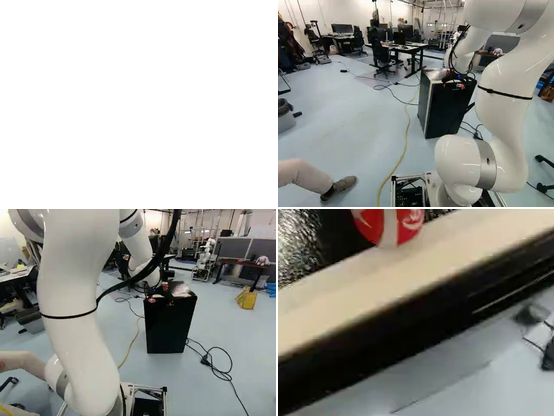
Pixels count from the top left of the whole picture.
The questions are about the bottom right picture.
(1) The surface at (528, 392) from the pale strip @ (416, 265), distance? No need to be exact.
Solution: approx 909 millimeters
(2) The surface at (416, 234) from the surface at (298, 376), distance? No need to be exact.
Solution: approx 155 millimeters
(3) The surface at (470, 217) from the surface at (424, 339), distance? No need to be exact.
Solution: approx 112 millimeters
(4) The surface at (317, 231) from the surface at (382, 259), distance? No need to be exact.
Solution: approx 63 millimeters
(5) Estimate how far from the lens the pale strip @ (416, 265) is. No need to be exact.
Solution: Estimated at 224 millimeters.
